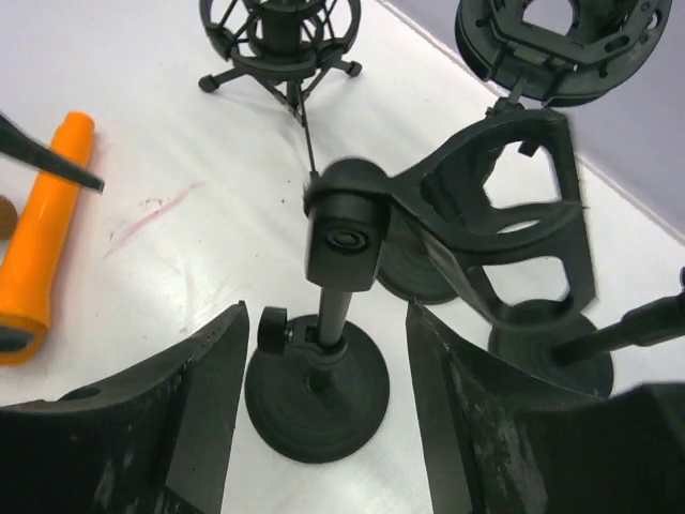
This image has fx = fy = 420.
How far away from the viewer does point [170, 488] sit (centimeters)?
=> Around 8 cm.
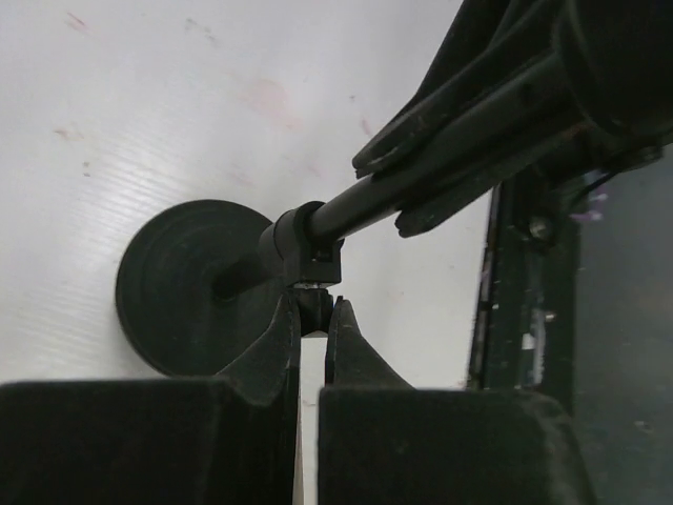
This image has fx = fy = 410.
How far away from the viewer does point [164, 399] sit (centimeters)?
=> Around 3 cm.
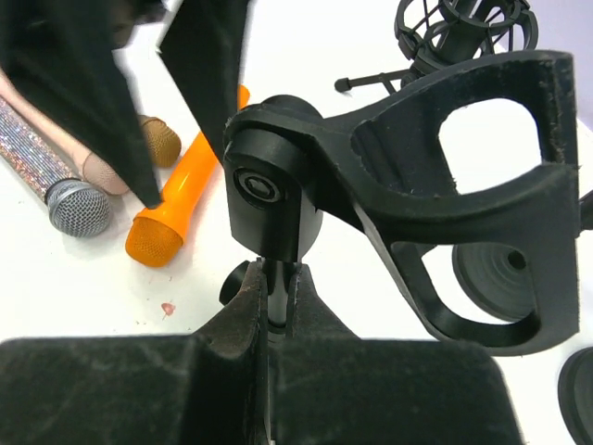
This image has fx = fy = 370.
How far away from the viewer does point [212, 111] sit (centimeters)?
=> Around 19 cm.
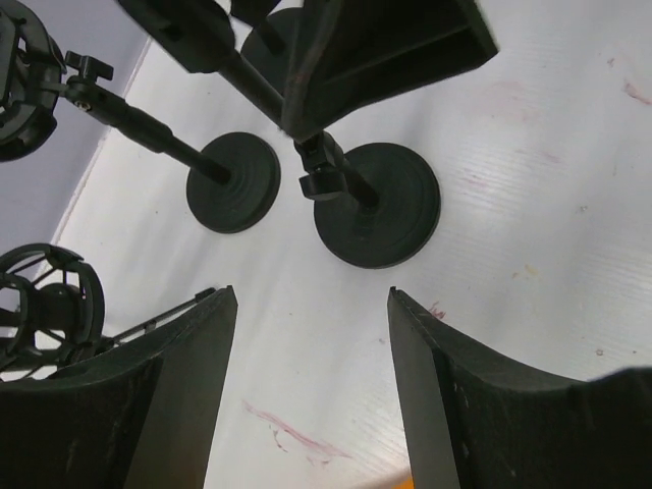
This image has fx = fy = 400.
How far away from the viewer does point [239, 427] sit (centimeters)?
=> Around 37 cm.
